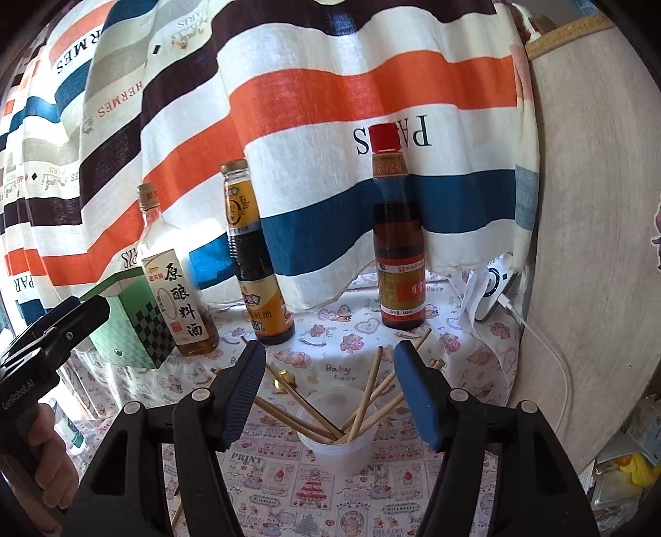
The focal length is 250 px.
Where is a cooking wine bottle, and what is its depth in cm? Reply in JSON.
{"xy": [161, 247], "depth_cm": 27.2}
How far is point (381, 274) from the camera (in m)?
0.31
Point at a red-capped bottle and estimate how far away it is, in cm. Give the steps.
Pixel: (398, 228)
Edges: (373, 228), (421, 224)
Size in pixels = √((421 − 373)² + (228 − 224)²) = 48 px
Real size ≈ 5.8 cm
Depth = focal length × real size ÷ size in pixels = 250 × 5.8 ÷ 48 = 30.2 cm
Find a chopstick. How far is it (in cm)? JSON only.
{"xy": [361, 411], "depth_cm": 20.5}
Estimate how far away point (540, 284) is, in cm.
21.9
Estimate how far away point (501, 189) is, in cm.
24.2
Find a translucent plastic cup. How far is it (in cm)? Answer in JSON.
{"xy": [343, 459], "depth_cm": 23.9}
